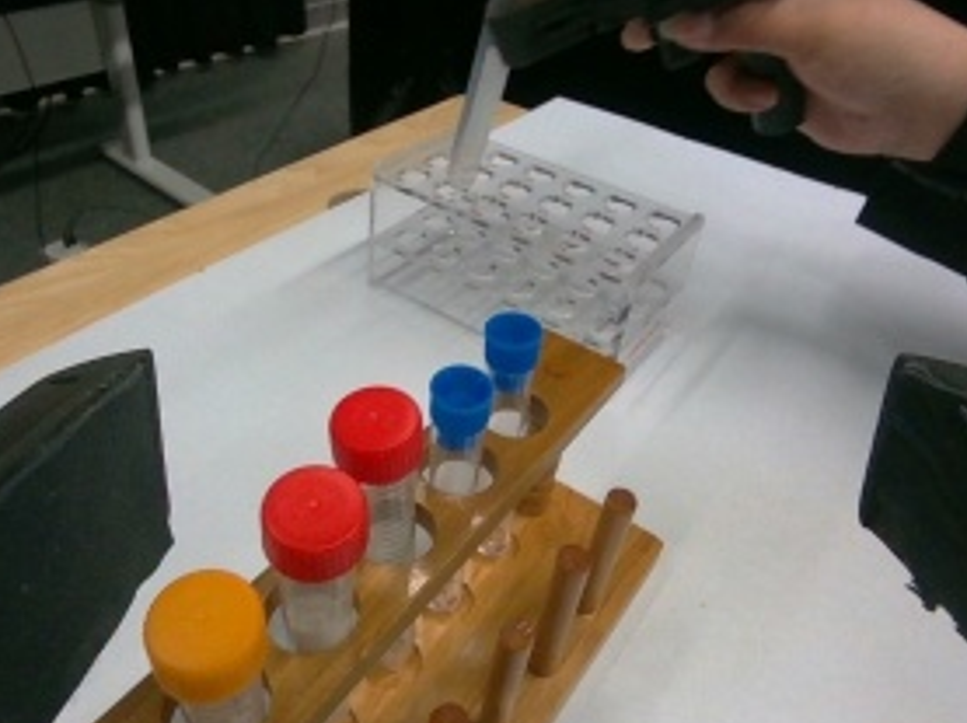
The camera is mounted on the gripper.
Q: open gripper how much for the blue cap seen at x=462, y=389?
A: approx. 1.5 centimetres
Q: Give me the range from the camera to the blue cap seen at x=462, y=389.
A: approx. 19.2 centimetres
